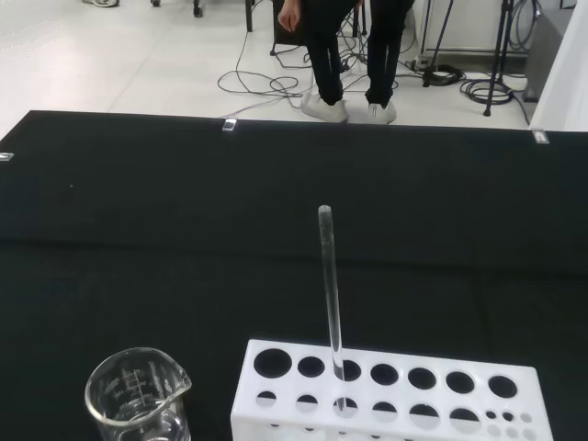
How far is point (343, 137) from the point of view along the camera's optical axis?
2.930 feet

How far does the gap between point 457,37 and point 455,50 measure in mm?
70

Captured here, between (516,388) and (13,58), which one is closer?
(516,388)

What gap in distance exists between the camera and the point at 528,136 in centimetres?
88.9

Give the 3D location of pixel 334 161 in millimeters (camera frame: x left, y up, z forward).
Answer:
(-57, 90, 837)

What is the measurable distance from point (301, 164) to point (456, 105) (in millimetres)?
1894

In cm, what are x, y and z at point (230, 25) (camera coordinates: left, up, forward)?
(38.7, 114.5, 328.6)

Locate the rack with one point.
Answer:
(394, 395)

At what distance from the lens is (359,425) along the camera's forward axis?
0.399 metres

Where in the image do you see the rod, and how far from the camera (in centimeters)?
(329, 285), 37.4 centimeters

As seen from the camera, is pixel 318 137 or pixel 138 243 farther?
pixel 318 137

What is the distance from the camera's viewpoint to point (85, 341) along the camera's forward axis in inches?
22.61

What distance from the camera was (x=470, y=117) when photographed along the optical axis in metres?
2.446

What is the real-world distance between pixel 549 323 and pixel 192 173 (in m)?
0.505

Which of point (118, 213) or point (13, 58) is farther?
point (13, 58)

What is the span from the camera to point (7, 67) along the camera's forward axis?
2823 mm

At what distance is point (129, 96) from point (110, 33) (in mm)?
843

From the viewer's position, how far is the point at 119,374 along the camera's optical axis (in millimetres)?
446

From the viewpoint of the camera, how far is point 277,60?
2.899 m
